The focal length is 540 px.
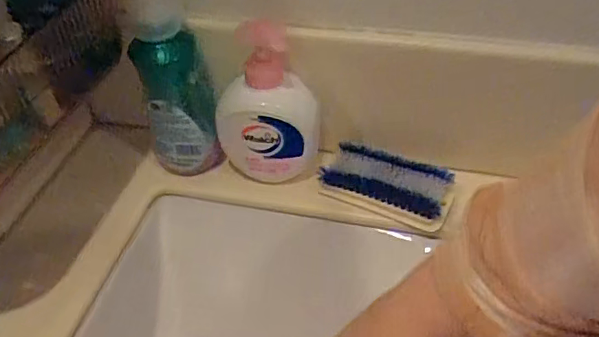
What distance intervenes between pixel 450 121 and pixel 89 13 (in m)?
0.364

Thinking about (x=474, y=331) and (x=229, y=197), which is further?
(x=229, y=197)

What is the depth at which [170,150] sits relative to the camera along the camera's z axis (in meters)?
0.578

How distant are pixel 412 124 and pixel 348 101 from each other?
0.074 m

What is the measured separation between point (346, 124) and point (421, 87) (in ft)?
0.310

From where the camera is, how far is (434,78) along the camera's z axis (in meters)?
0.523

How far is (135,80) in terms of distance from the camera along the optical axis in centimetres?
51.9

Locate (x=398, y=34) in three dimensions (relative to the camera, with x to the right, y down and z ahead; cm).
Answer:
(9.3, -12.6, 50.1)

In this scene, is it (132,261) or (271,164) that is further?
(132,261)

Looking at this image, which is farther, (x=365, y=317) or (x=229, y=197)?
(x=229, y=197)

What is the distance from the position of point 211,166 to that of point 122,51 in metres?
0.160

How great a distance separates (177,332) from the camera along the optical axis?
62.5 centimetres

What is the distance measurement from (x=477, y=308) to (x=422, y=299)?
0.051 m

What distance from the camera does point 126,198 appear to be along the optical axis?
58.7cm

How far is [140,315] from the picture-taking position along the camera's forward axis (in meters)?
0.626

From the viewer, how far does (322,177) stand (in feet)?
1.842

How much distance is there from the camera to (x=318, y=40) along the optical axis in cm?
52.0

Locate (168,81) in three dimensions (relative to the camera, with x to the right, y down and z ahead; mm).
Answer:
(-127, -85, 523)

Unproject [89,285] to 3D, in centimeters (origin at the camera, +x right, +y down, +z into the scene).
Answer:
(-20.9, 11.6, 53.5)

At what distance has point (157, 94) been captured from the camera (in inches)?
20.88

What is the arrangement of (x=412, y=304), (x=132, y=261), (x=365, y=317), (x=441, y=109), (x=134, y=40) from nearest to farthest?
1. (x=412, y=304)
2. (x=365, y=317)
3. (x=134, y=40)
4. (x=441, y=109)
5. (x=132, y=261)

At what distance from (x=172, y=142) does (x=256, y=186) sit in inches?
3.97

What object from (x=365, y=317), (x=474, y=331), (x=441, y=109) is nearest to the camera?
(x=474, y=331)
